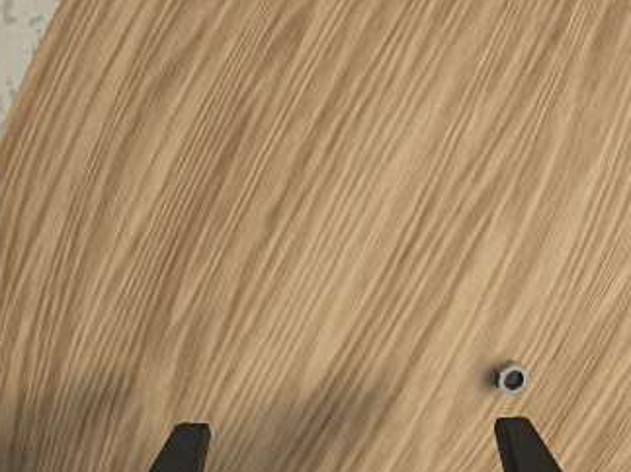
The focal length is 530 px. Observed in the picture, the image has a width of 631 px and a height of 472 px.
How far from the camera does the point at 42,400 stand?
16.0cm

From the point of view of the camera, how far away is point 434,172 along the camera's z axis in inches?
5.88

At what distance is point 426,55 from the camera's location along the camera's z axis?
14.6cm

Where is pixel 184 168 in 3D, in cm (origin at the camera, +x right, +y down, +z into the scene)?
(-3.8, -2.0, 15.1)

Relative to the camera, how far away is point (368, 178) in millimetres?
150

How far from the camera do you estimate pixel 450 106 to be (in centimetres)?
14.7

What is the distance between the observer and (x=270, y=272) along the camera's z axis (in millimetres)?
153

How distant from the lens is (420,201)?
150mm

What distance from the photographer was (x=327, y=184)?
15.0 centimetres

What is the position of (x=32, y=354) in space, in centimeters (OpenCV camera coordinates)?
(-9.6, 3.9, 15.8)
